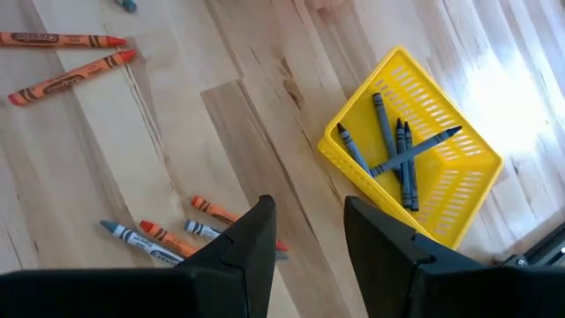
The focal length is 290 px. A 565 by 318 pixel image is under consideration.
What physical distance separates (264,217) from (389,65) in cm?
22.6

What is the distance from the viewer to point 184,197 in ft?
0.776

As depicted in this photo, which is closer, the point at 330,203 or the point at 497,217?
the point at 330,203

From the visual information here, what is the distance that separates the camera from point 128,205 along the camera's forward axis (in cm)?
22.4

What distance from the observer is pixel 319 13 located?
0.955ft

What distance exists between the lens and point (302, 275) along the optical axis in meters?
0.259

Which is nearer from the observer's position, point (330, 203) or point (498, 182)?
point (330, 203)

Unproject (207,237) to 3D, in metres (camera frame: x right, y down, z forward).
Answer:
(-0.067, 0.064, 0.237)

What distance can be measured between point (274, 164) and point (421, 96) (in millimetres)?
153

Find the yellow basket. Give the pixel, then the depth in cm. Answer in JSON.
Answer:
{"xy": [424, 168], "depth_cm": 30.6}

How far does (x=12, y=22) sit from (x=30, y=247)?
0.552 ft

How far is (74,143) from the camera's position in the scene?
0.217 m

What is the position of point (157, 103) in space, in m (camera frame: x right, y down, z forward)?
(-0.109, -0.047, 0.237)

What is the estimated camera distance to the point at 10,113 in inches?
8.17

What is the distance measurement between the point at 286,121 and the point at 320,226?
0.104m

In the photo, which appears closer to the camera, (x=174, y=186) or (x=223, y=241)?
(x=223, y=241)

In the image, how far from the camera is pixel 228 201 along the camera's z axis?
0.246m

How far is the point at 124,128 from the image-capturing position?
22.8 cm
